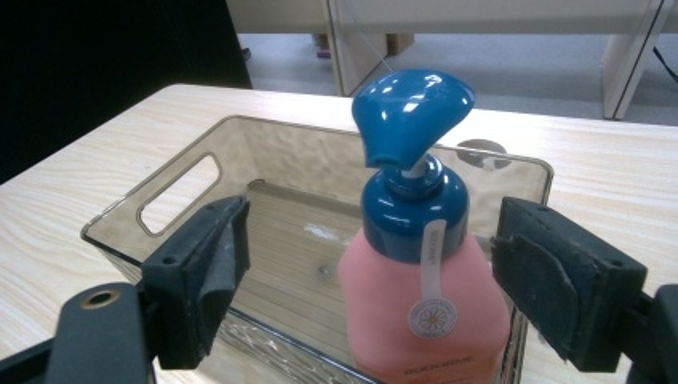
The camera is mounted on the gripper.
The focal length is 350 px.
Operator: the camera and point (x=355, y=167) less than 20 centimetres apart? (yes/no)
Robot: No
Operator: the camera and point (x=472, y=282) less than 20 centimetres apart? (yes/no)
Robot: Yes
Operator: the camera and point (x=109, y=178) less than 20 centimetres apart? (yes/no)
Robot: No
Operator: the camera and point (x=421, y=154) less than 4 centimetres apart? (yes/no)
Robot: No
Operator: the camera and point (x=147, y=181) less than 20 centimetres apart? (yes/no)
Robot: No
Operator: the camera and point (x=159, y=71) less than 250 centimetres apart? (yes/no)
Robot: Yes
